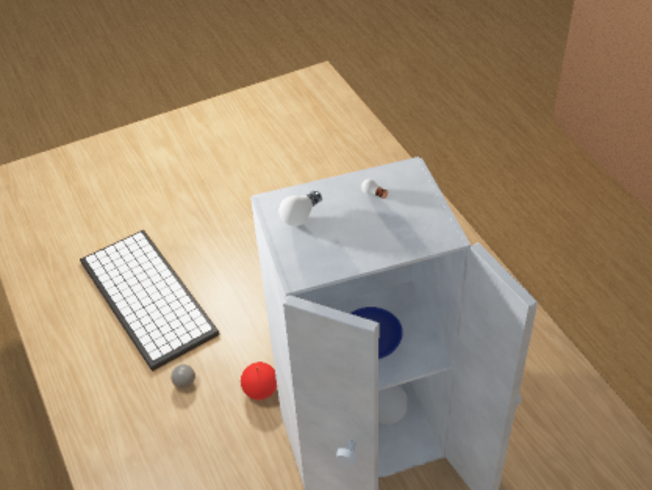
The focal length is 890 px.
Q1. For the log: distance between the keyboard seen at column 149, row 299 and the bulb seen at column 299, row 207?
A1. 0.66m

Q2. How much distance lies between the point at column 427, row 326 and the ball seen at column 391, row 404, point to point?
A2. 0.19m

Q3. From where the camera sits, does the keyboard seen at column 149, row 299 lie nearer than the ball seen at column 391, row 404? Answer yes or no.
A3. no

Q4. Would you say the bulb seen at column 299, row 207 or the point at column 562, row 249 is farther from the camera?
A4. the point at column 562, row 249

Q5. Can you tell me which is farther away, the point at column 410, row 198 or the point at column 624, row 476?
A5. the point at column 624, row 476

